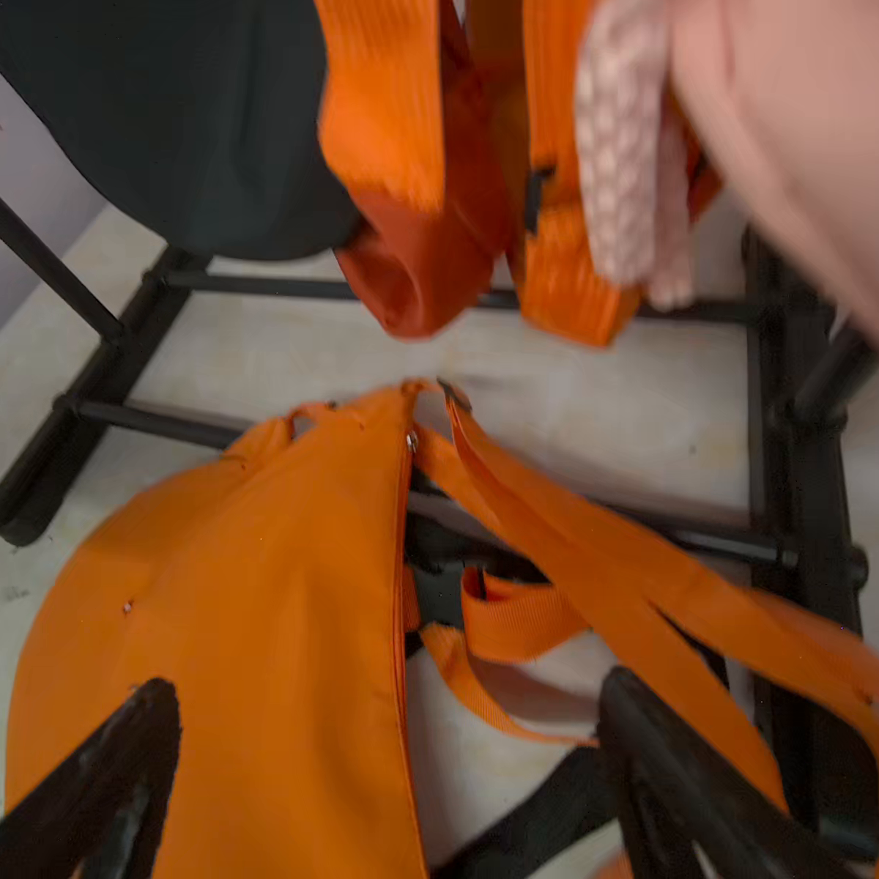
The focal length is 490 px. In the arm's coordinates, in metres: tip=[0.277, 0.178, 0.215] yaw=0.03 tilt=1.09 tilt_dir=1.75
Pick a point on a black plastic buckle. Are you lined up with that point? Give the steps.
Black plastic buckle: pixel (437, 601)
Spot straight below the gripper: (500, 757)
Gap right in the image ≈ -0.025 m
Gap up in the image ≈ 0.072 m
Image right, in the arm's axes = (cos(yaw), sin(yaw)) = (cos(0.03), sin(0.03)) = (1.000, 0.030)
Image up, in the arm's axes = (-sin(yaw), cos(yaw)) = (-0.030, 1.000)
Move = gap right × image right + gap up × image up = -0.025 × (1.000, 0.030) + 0.072 × (-0.030, 1.000) = (-0.027, 0.071) m
Goal = tip + move = (0.277, 0.178) + (-0.027, 0.071) = (0.250, 0.249) m
Distance to move = √((-0.027)² + 0.071²) = 0.076 m
Lined up (within 0.02 m)? 0.076 ≥ 0.02, so no
